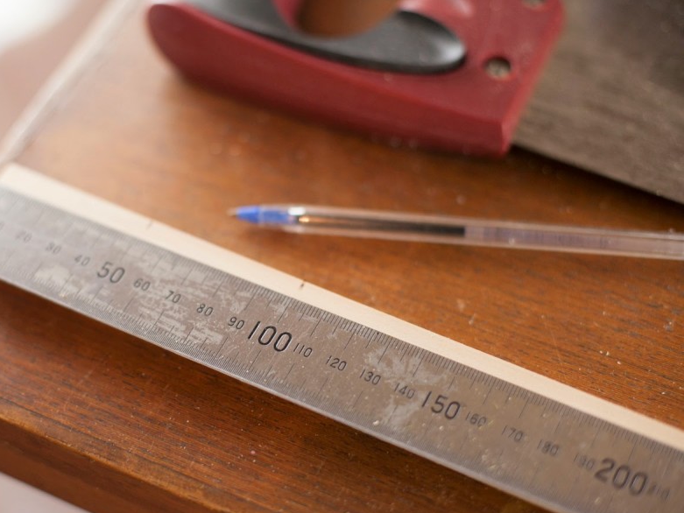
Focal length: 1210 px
Q: distance between the blue pen part at column 266, row 215 and the point at column 476, row 115?
a) 3.7 cm b) 7.8 cm c) 1.8 cm d) 0.8 cm
b
Depth reading at the blue pen part?
a) 85.2 cm b) 40.4 cm
b
what depth is the point at column 405, row 467 at
a) 111.6 cm b) 20.5 cm c) 63.4 cm d) 36.1 cm
d
What's the distance from my viewpoint to the point at column 557, row 314?
a) 19.8 cm b) 10.1 cm c) 38.7 cm
c
Depth of the point at column 575, row 86 from the viewer?
a) 42.1 cm b) 64.4 cm
a
